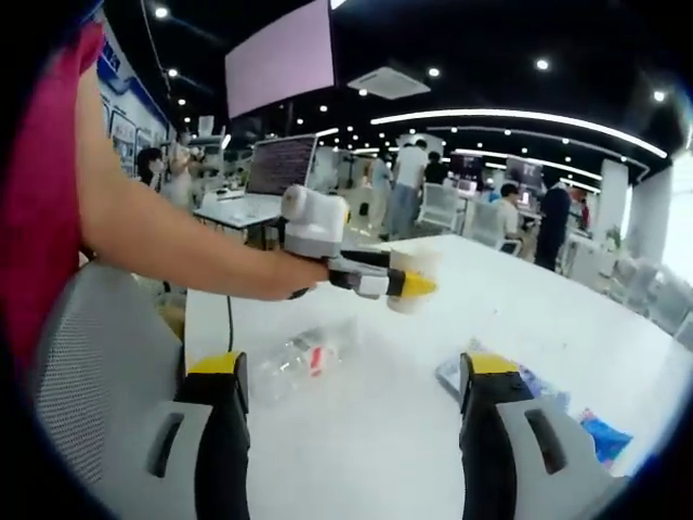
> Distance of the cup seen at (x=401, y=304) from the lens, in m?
0.283 metres
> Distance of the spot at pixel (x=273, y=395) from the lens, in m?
0.235 metres
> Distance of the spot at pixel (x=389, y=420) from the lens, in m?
0.214 metres
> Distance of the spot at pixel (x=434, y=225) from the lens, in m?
2.760 metres
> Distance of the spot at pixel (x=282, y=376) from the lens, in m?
0.240 metres
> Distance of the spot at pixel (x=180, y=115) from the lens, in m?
3.027 metres
